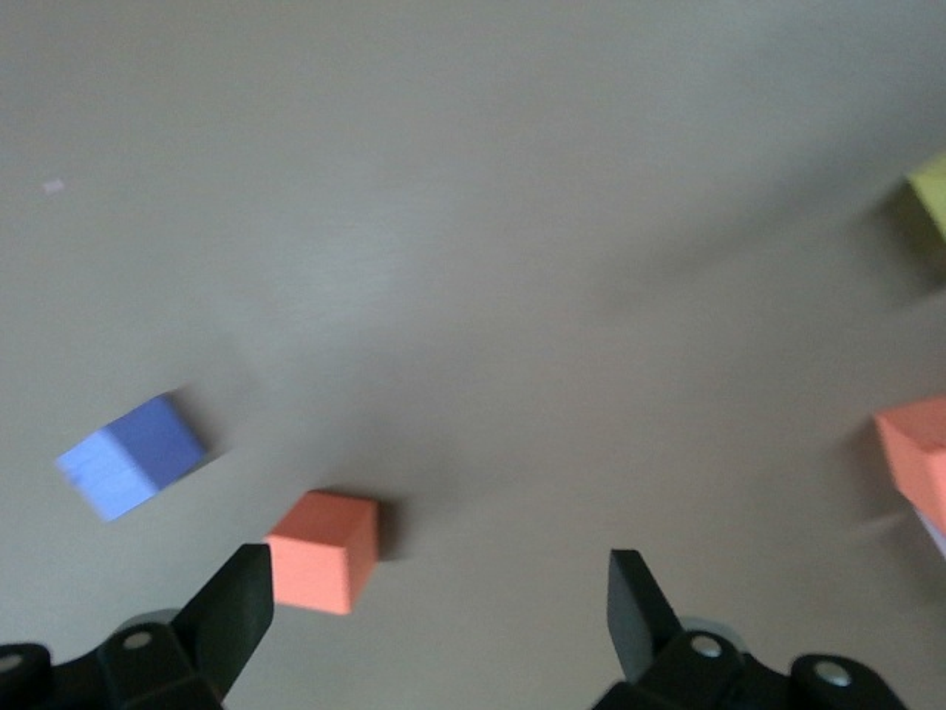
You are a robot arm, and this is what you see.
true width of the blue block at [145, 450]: 60 millimeters
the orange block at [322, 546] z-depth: 398 millimeters
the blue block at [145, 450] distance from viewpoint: 426 millimeters
